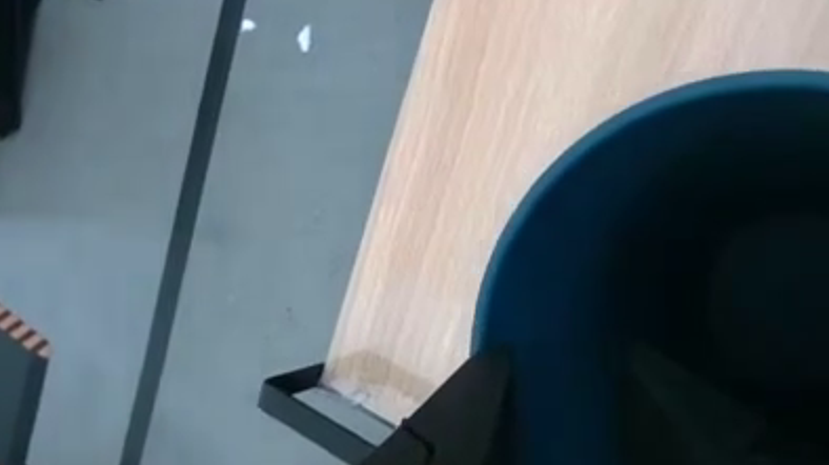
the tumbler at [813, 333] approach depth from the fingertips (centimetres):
6.1
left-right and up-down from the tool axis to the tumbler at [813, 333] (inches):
2.7 right / 0.9 down
